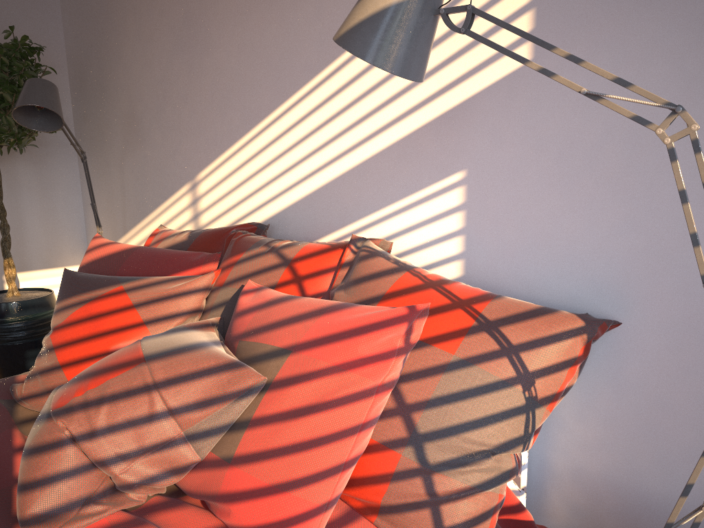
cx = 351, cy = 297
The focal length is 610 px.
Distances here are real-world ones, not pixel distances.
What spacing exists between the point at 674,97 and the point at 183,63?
216 cm

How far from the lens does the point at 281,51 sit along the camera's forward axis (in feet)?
7.33

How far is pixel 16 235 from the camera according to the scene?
3.75m

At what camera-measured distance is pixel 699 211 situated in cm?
129

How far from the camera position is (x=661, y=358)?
1.40 metres

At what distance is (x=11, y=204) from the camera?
3703mm

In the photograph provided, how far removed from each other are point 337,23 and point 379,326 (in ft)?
3.92

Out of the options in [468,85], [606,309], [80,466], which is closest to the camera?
[80,466]

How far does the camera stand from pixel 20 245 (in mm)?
3773

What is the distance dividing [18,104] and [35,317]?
4.41ft

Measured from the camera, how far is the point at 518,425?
1.36 m

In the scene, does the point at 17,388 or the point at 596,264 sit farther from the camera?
the point at 17,388

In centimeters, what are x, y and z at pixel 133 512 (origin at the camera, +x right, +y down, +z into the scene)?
(-49, 48, 136)

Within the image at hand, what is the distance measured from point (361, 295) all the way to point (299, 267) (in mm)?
328

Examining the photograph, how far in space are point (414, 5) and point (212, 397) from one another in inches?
34.8

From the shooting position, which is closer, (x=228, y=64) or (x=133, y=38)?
(x=228, y=64)

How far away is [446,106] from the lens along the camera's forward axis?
173cm

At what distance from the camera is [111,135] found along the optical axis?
348 cm

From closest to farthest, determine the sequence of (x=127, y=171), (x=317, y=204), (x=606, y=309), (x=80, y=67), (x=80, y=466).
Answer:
1. (x=80, y=466)
2. (x=606, y=309)
3. (x=317, y=204)
4. (x=127, y=171)
5. (x=80, y=67)

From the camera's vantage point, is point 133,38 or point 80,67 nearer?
point 133,38

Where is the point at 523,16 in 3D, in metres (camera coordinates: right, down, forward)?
(0.43, -0.70, 1.52)

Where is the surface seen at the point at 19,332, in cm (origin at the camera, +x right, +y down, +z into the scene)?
(-181, 19, 331)

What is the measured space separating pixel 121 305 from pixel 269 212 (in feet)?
2.41
